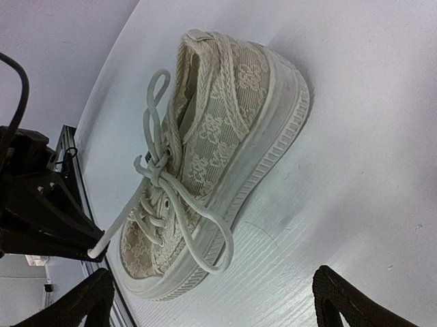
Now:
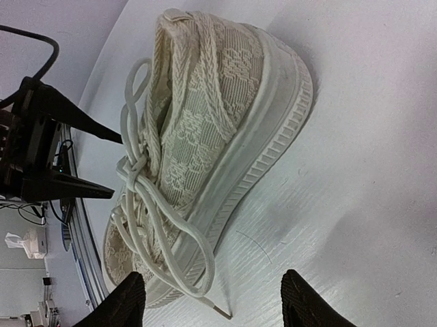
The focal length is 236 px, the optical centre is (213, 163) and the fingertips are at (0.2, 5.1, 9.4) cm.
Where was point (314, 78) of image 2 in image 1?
[310, 87]
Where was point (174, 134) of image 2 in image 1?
[196, 134]
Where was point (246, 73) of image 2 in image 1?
[256, 84]
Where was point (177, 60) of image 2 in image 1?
[202, 73]
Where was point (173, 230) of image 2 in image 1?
[193, 218]
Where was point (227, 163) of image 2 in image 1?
[240, 159]
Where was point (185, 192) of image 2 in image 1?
[206, 183]
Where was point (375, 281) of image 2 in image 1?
[368, 257]
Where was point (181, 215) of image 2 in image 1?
[202, 204]
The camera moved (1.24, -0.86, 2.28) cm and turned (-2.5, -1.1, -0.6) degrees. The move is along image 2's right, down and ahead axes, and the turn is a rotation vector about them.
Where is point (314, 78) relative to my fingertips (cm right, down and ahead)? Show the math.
In image 1: (310, 87)
Lens distortion: too large to triangulate
Depth ≈ 13.3 cm
Right of the camera ≈ 6.4 cm
Down from the camera ≈ -5.4 cm
Offset = (right, down, depth) - fingertips = (6.4, -5.4, 13.3) - (0.2, 5.1, 9.4) = (6.2, -10.5, 3.9) cm
If I closed now, would that point be between the fingertips? no
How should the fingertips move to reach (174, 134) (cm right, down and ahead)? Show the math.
In image 1: (196, 134)
Lens distortion: small
Without the rotation = (196, 134) rotated by (2.5, 1.1, 0.6) degrees = (201, 123)
Shift in x = 201 - 174 = 27 px
Pixels from centre = 201 - 213 = -12 px
Depth = (focal length * move right - pixels from centre * move ahead) / shift = (236 * 1.24 - (-12) * 2.28) / 27 = (292.64 - (-27.36)) / 27 = 320 / 27 = 11.9 cm
Right of the camera = (x - centre x) * depth / focal length = (174 - 213) * 11.9 / 236 = -2.0 cm
Down from the camera = (y - centre y) * depth / focal length = (134 - 163) * 11.9 / 236 = -1.5 cm
Offset = (right, down, depth) - fingertips = (-2.0, -1.5, 11.9) - (0.2, 5.1, 9.4) = (-2.2, -6.6, 2.5) cm
If I closed now, would that point be between the fingertips? no
